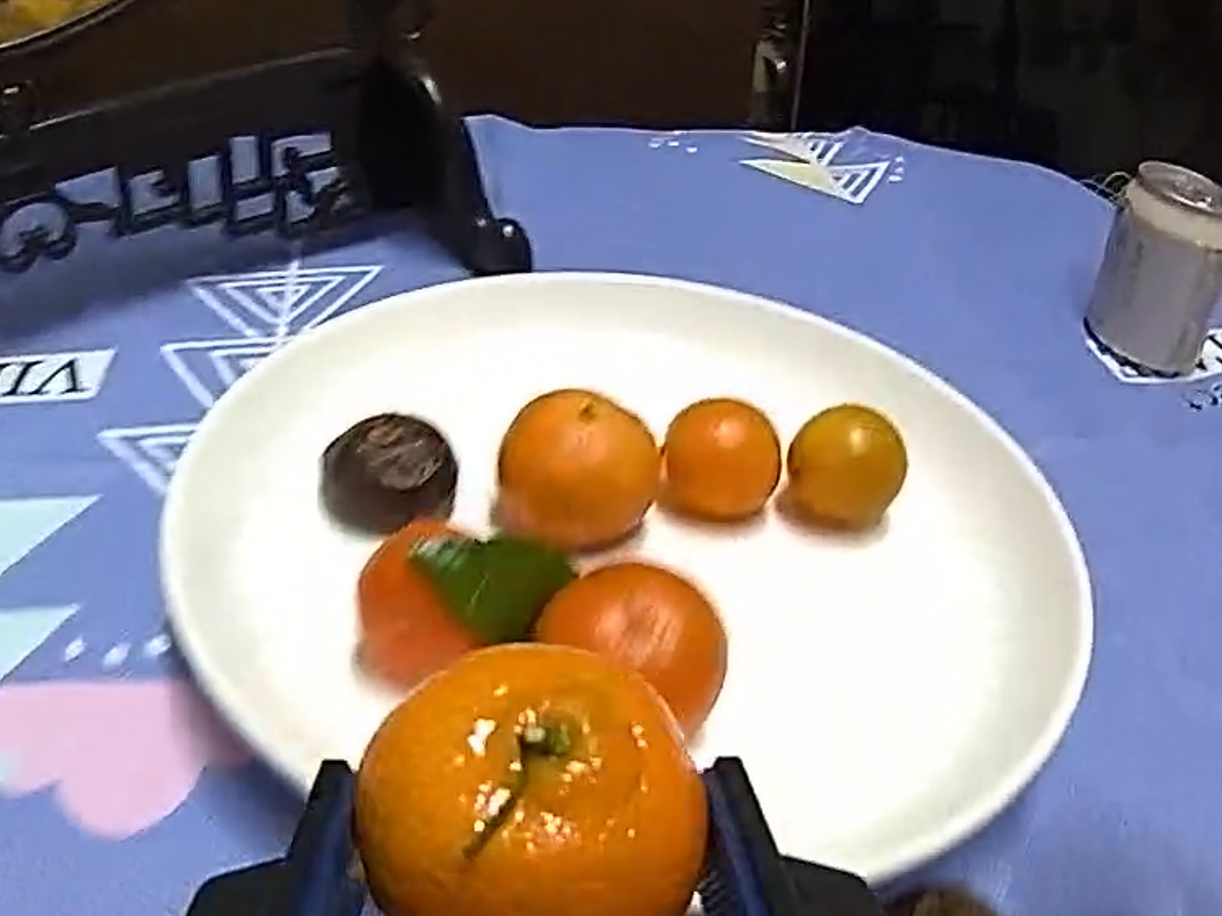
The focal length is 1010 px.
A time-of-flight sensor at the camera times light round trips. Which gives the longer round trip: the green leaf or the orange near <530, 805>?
the green leaf
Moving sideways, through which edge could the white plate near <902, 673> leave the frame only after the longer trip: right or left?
left
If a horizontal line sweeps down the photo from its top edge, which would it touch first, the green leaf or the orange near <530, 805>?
the green leaf
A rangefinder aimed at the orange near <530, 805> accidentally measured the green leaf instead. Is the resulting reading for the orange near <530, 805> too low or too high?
too high
